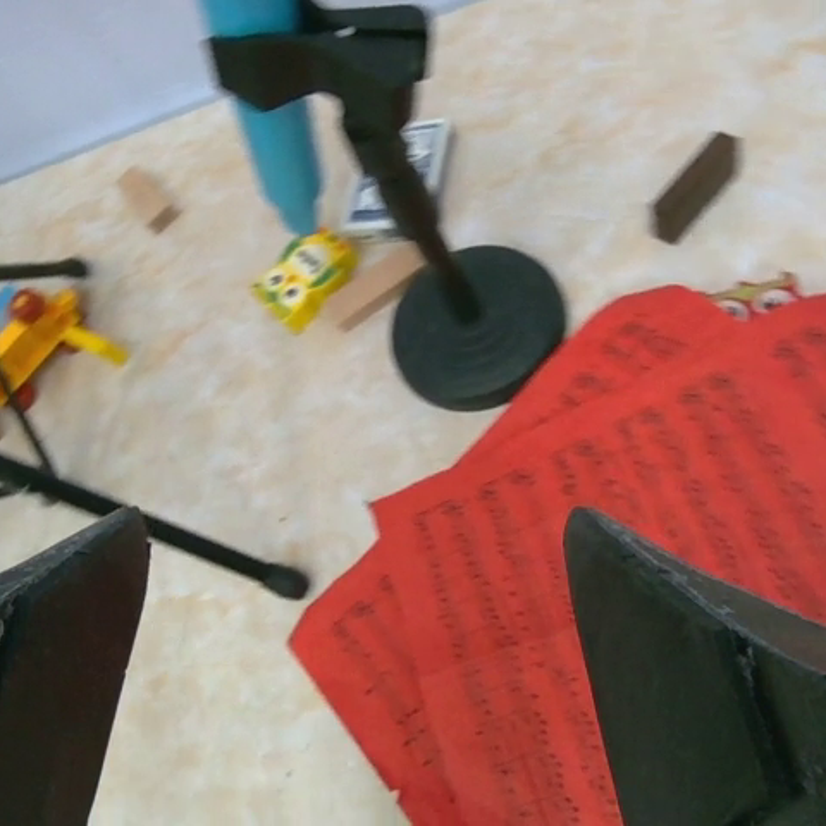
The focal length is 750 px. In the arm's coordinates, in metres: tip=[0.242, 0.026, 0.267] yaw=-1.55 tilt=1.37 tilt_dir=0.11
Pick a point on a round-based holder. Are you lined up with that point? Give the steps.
Round-based holder: pixel (468, 362)
Going straight down, the gripper lands at: (570, 687)
Offset right in the picture: about -0.033 m
Offset up in the picture: about 0.181 m
Picture right, in the arm's axes = (cos(yaw), sin(yaw)) = (cos(-1.55), sin(-1.55)) = (0.021, -1.000)
Picture up, in the arm's axes = (-sin(yaw), cos(yaw)) = (1.000, 0.021)
Move = offset right * picture right + offset up * picture up = -0.033 * (0.021, -1.000) + 0.181 * (1.000, 0.021) = (0.180, 0.037) m
New position = tip + move = (0.242, 0.026) + (0.180, 0.037) = (0.422, 0.063) m
Length of the move = sqrt(0.180^2 + 0.037^2) = 0.184 m
Lined up (within 0.02 m)? 0.184 >= 0.02, so no
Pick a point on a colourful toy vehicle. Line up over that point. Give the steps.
Colourful toy vehicle: pixel (312, 271)
Going straight down, the gripper lands at: (570, 687)
Offset right in the picture: about -0.136 m
Offset up in the picture: about 0.275 m
Picture right, in the arm's axes = (cos(yaw), sin(yaw)) = (cos(-1.55), sin(-1.55)) = (0.021, -1.000)
Picture up, in the arm's axes = (-sin(yaw), cos(yaw)) = (1.000, 0.021)
Move = offset right * picture right + offset up * picture up = -0.136 * (0.021, -1.000) + 0.275 * (1.000, 0.021) = (0.272, 0.142) m
New position = tip + move = (0.242, 0.026) + (0.272, 0.142) = (0.514, 0.168) m
Length of the move = sqrt(0.272^2 + 0.142^2) = 0.307 m
Lined up already (within 0.02 m)? 0.307 >= 0.02, so no
